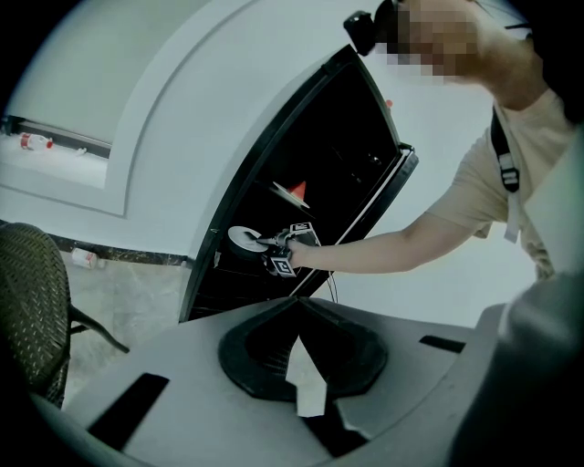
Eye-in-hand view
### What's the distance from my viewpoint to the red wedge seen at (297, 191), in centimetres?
42 cm

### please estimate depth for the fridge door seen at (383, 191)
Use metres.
0.38 m

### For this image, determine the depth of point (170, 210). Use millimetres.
452 mm

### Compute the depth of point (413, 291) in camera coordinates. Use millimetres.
405 mm

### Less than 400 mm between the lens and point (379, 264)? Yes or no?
yes

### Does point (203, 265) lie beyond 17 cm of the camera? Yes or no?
yes

